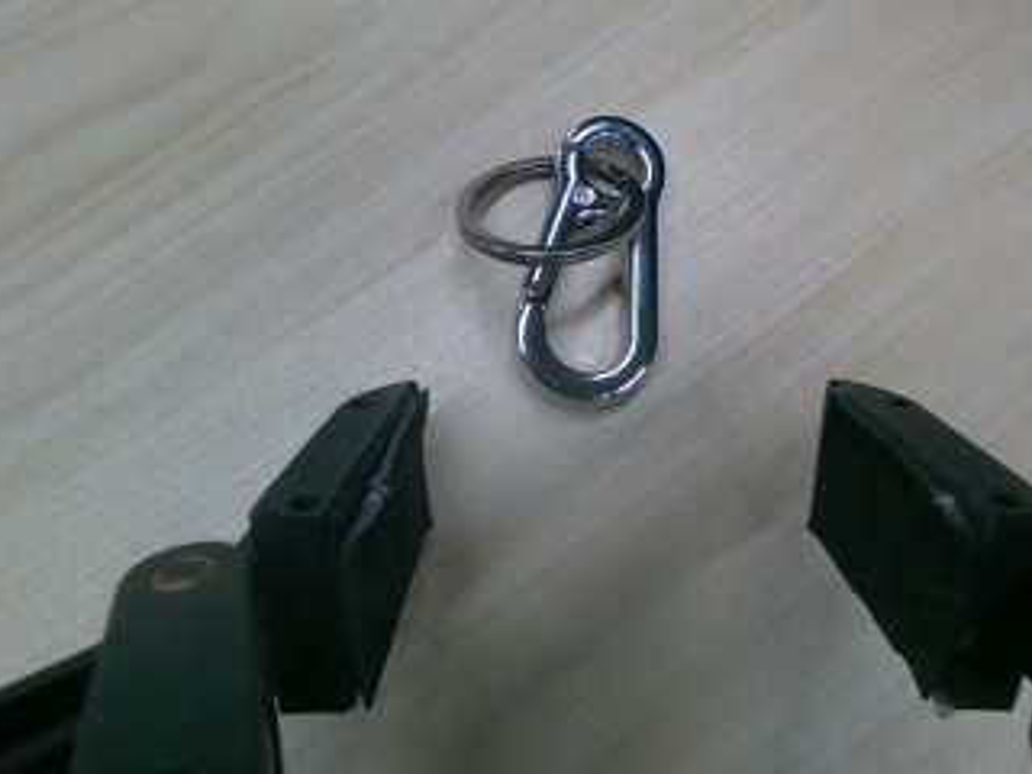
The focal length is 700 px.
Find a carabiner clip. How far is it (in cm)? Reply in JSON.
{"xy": [595, 220], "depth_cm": 11.9}
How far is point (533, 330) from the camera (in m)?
0.115
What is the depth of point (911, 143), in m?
0.131
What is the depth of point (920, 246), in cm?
12.7
